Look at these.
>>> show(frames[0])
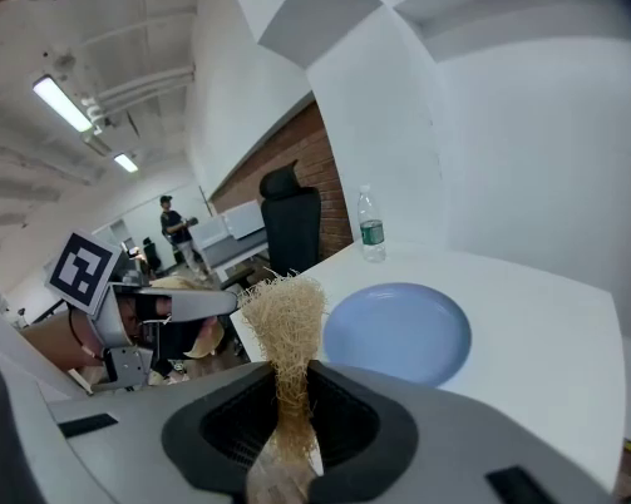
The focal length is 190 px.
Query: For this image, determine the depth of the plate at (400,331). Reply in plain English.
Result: From the viewpoint of this photo, the plate at (400,331) is 31.4 centimeters away.
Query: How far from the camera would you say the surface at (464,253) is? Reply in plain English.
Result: Measured from the camera, the surface at (464,253) is 46.6 centimeters away.
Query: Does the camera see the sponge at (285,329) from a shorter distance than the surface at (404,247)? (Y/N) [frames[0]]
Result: Y
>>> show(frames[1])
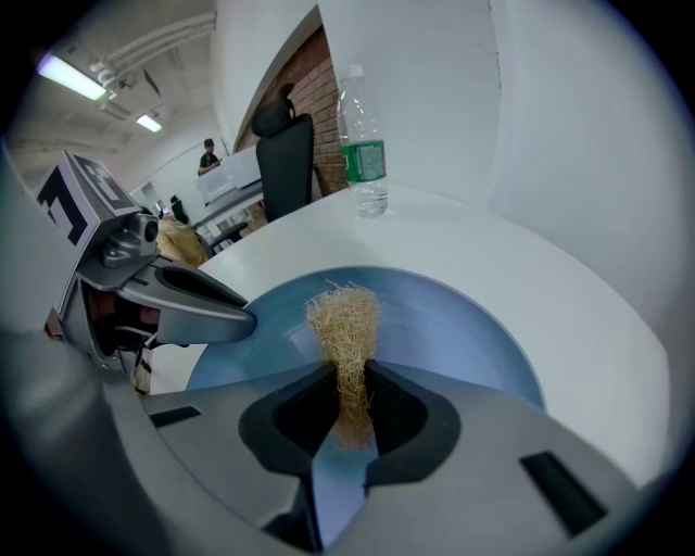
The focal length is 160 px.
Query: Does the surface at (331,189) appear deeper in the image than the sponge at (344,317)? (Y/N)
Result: Y
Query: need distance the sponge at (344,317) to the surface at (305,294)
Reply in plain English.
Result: Taking depth into account, the sponge at (344,317) and the surface at (305,294) are 5.9 centimeters apart.
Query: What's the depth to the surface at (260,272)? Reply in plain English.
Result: The distance between the lens and the surface at (260,272) is 22.0 centimeters.
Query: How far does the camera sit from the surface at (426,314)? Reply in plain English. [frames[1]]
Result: The z-distance from the camera to the surface at (426,314) is 12.2 centimeters.
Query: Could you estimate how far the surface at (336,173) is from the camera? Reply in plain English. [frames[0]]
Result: Seen from the camera, the surface at (336,173) lies at a depth of 104.3 centimeters.
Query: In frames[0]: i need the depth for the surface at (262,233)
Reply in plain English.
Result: Measured from the camera, the surface at (262,233) is 143.3 centimeters away.
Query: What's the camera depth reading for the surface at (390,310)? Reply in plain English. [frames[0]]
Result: The surface at (390,310) is at a depth of 36.6 centimeters.
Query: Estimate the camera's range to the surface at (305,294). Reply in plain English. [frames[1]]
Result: The surface at (305,294) appears at a camera distance of 14.8 centimeters.
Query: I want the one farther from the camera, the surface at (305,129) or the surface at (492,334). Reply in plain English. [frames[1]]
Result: Depth comparison of the surface at (305,129) and the surface at (492,334): the farther is the surface at (305,129).
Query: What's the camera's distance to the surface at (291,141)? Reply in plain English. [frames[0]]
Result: The camera is separated from the surface at (291,141) by 117.6 centimeters.
